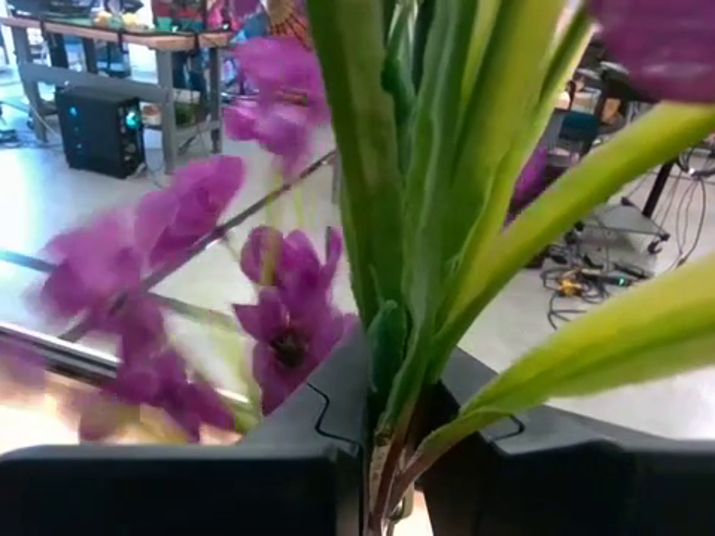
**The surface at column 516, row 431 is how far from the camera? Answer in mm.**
It's 61 millimetres away.

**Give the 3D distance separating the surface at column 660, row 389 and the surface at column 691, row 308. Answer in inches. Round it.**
I get 84 inches.

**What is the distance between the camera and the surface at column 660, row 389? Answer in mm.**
1832 millimetres from the camera.

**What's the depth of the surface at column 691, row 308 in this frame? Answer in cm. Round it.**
Depth: 7 centimetres.

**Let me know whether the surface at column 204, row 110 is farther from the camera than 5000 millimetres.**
No.

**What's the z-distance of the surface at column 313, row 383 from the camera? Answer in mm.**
Close to 75 millimetres.

